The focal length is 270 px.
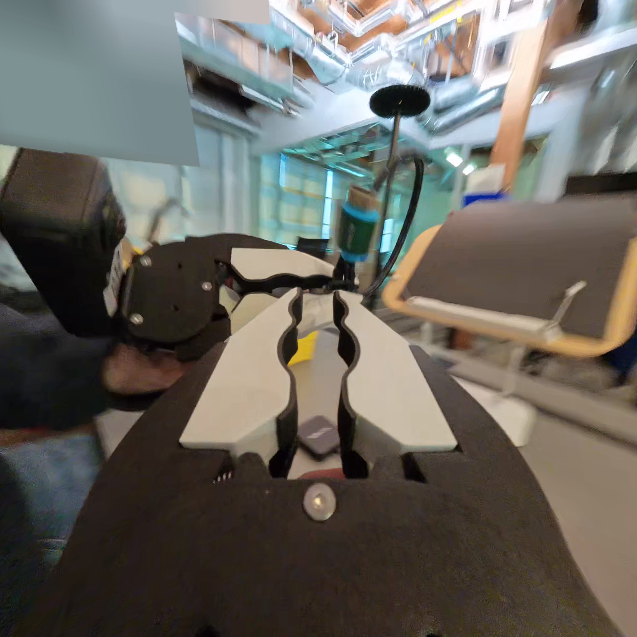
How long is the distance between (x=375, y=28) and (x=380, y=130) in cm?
105.1

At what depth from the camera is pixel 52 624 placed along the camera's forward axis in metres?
0.039

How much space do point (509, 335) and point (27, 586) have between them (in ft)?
1.822

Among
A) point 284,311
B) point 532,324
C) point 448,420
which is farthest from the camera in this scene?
point 532,324

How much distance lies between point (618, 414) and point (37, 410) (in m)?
0.847

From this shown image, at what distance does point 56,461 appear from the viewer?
30.5 cm

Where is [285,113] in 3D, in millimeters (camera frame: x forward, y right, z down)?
(3837, -474, -2946)

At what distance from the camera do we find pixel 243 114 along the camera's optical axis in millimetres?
4387

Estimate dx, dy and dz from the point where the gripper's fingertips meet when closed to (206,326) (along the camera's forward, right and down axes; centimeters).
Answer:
(0.7, -6.7, 2.0)

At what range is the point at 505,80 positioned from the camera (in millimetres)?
2367

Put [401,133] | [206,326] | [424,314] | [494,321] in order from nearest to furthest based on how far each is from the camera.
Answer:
[206,326]
[494,321]
[424,314]
[401,133]

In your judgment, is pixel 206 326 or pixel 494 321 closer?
pixel 206 326

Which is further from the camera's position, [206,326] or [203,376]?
[206,326]

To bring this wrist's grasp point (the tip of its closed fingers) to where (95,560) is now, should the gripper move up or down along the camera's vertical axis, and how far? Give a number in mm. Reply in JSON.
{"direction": "down", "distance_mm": 56}

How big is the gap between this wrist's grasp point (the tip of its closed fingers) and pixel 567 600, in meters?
0.131

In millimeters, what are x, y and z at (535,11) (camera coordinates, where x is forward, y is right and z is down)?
(1847, 1503, -2122)

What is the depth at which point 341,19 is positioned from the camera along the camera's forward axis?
2.541 metres

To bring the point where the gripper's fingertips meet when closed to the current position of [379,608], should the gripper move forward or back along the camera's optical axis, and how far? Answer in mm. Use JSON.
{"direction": "back", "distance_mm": 114}

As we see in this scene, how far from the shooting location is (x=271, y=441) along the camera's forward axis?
0.228 ft

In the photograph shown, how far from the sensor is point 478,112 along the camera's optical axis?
10.325ft

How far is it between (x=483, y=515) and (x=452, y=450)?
1.3 centimetres

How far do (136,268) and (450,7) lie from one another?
138.86 inches

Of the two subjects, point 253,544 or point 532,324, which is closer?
point 253,544

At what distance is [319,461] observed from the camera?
13.25 inches

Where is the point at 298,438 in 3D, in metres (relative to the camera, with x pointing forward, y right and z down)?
(0.359, -0.027, 0.162)

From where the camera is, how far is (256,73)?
10.025ft

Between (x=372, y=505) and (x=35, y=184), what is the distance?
0.429 ft
